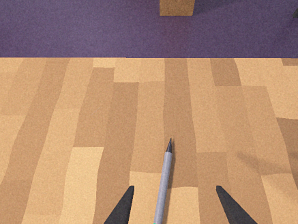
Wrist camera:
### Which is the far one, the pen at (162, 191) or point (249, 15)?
Point (249, 15).

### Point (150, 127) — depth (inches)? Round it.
10 inches.

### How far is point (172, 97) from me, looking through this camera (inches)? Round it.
10 inches.

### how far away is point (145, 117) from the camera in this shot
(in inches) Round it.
10 inches.

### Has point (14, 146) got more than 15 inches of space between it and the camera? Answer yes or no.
No.

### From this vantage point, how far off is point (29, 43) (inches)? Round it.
63 inches.

